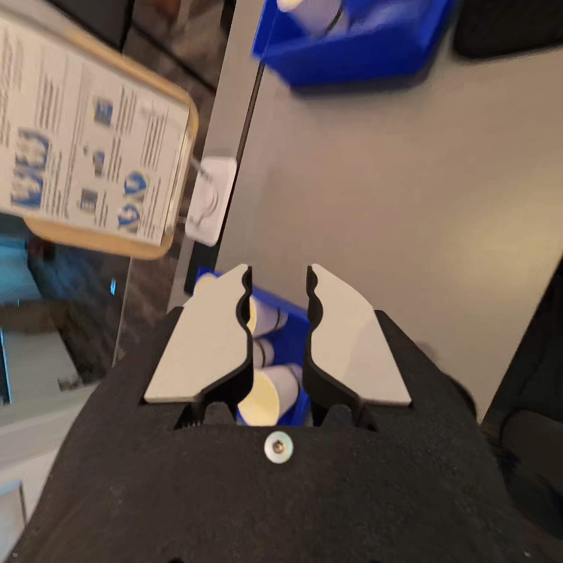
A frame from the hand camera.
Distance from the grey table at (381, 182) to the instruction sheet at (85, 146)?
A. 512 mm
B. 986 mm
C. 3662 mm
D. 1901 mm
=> A
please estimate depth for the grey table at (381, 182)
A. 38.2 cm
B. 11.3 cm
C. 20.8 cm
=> A
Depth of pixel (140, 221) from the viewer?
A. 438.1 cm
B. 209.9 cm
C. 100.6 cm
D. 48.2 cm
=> D
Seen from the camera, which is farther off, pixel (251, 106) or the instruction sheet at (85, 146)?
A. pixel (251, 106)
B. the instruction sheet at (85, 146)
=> A
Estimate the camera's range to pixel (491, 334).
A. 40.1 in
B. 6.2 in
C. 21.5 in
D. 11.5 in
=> D
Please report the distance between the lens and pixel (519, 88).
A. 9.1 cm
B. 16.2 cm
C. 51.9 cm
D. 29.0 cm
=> D
